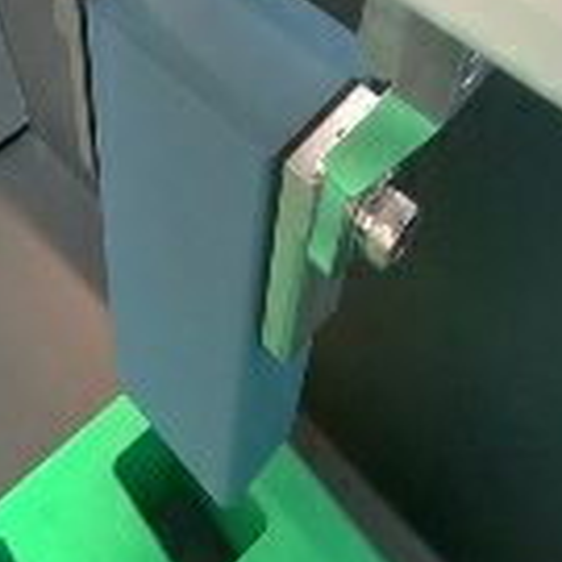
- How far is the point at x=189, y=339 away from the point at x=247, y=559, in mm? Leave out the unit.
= 88
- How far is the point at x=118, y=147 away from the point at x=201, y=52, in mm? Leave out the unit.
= 28
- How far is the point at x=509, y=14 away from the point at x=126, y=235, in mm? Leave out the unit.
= 98
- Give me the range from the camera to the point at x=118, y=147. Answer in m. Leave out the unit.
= 0.138
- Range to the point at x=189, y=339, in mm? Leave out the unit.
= 155
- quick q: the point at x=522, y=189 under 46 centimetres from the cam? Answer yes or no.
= Yes.
